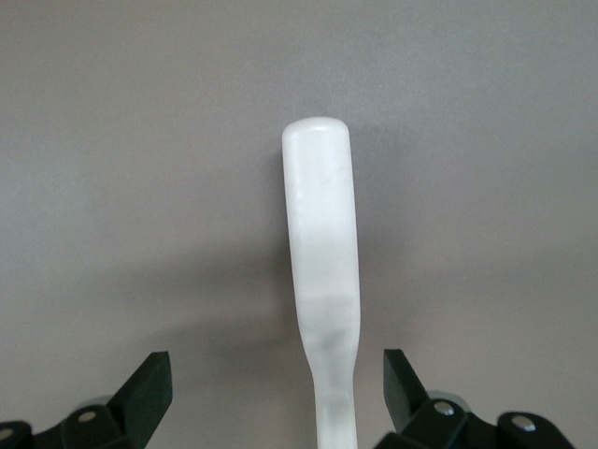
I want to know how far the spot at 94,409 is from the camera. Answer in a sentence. Relative to the camera, the spot at 94,409 sits at a depth of 10.7cm.
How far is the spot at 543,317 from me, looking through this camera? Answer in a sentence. Along the camera's viewing axis, the spot at 543,317 is 24.4cm out.
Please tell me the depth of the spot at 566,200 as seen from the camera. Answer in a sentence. From the lens, the spot at 566,200 is about 23.4cm away.
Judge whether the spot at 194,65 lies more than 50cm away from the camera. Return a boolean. false
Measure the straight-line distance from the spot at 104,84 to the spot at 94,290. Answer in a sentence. The spot at 94,290 lies at a distance from the spot at 104,84 of about 13.9cm.
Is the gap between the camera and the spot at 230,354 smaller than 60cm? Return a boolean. true
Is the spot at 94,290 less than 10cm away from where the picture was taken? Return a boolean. false
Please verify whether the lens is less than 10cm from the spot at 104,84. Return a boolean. false
